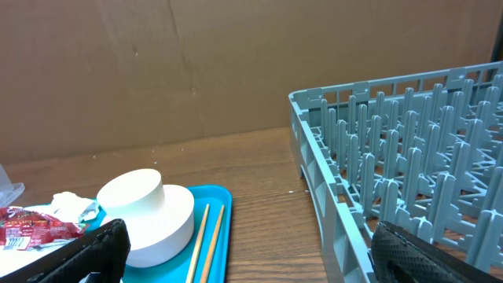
[request] Depth to the teal tray at (214, 195), please.
[reply] 41.1 cm
[request] The small red wrapper at (32, 229) sits on which side of the fingers, left or right?
[reply] left
[request] How far do I shift left or right to line up with the teal tray at (214, 195)?
[reply] 5.8 cm left
[request] camera to the small red wrapper at (32, 229) distance pls
[reply] 35.7 cm
